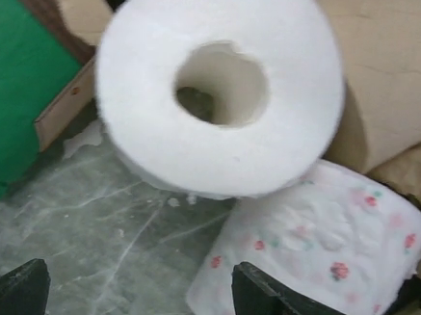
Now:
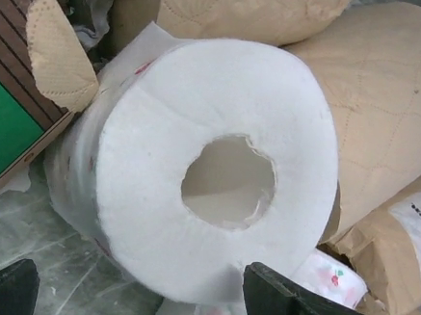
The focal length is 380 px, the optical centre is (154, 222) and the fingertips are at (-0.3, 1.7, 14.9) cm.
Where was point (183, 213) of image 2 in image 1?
[175, 110]
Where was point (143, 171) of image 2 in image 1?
[136, 73]
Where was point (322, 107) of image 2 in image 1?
[309, 6]
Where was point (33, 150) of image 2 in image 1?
[77, 85]
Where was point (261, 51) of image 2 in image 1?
out of view
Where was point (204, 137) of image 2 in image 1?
[190, 44]
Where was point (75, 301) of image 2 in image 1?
[140, 245]
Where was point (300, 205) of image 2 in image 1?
[298, 106]
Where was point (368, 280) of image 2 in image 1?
out of view
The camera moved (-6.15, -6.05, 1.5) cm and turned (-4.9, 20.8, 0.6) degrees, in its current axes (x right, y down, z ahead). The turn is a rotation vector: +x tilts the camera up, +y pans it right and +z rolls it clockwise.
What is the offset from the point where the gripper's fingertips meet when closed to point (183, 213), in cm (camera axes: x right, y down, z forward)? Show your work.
Match in image 1: (175, 110)
Lens distortion: small
With the camera's turn undone = (175, 110) rotated by (4.9, -20.8, -0.6) degrees = (30, 67)
Parallax in x = 30 − 183 = -153 px
Pixels from centre = 30 − 154 = -124 px
Depth = (focal length × move right − pixels from centre × move ahead) ÷ parallax = (380 × (-6.15) − (-124) × 1.5) ÷ (-153) = (-2337 − (-186)) ÷ (-153) = -2151 ÷ (-153) = 14.1 cm
Right of the camera = (x − centre x) × depth ÷ focal length = (183 − 154) × 14.1 ÷ 380 = 1.1 cm
Down from the camera = (y − centre y) × depth ÷ focal length = (213 − 222) × 14.1 ÷ 380 = -0.3 cm
From the fingertips = (right, down, depth) − fingertips = (1.1, -0.3, 14.1) − (-0.3, 1.7, 14.9) = (1.4, -2.0, -0.8) cm
Would closing now pinch that exact spot? no
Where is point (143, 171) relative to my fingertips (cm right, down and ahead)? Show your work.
Match in image 1: (136, 73)
Lens distortion: small
With the camera's turn undone = (136, 73) rotated by (4.9, -20.8, -0.6) degrees = (-17, 19)
Parallax in x = -17 − 143 = -160 px
Pixels from centre = -17 − 154 = -171 px
Depth = (focal length × move right − pixels from centre × move ahead) ÷ parallax = (380 × (-6.15) − (-171) × 1.5) ÷ (-160) = (-2337 − (-256.5)) ÷ (-160) = -2080.5 ÷ (-160) = 13.0 cm
Right of the camera = (x − centre x) × depth ÷ focal length = (143 − 154) × 13.0 ÷ 380 = -0.4 cm
Down from the camera = (y − centre y) × depth ÷ focal length = (171 − 222) × 13.0 ÷ 380 = -1.7 cm
From the fingertips = (right, down, depth) − fingertips = (-0.4, -1.7, 13.0) − (-0.3, 1.7, 14.9) = (-0.1, -3.4, -1.9) cm
Would closing now pinch that exact spot? no
